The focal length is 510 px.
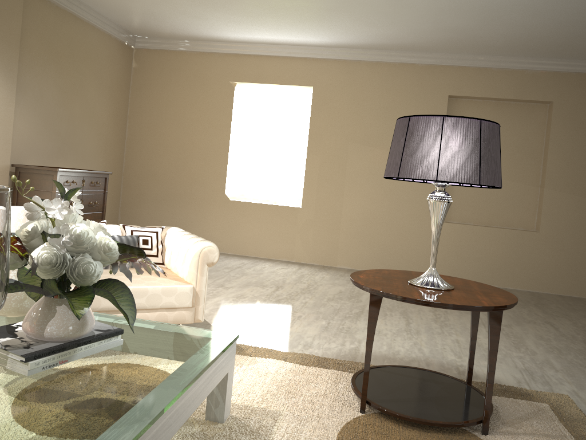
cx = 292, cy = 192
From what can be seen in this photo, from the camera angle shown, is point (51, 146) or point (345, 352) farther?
point (51, 146)

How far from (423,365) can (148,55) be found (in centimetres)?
476

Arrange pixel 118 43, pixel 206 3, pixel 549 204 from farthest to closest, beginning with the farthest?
pixel 118 43 > pixel 549 204 > pixel 206 3

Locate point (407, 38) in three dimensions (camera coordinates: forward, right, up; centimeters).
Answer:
(492, 111, 149)

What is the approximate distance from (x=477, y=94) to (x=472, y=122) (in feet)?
12.0

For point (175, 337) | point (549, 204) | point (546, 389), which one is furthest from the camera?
point (175, 337)

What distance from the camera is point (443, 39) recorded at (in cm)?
483

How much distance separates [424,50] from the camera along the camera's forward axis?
5275 mm

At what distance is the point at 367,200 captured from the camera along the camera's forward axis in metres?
5.48

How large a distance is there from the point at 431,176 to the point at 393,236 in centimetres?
361

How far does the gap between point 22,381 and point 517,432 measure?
663 centimetres

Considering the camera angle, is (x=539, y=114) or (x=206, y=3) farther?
(x=539, y=114)

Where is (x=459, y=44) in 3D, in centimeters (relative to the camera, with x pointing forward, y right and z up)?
(494, 163, 145)

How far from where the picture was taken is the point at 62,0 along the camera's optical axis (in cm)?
455

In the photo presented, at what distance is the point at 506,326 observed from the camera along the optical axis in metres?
3.61

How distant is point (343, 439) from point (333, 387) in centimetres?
44

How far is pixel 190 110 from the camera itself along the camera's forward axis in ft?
19.1

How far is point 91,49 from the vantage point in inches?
202

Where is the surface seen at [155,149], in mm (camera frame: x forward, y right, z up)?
(5908, -1598, 507)

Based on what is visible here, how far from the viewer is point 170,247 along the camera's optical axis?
2754mm

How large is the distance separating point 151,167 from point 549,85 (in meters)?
4.40

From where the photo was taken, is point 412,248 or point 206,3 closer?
point 206,3

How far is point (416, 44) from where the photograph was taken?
5100 millimetres
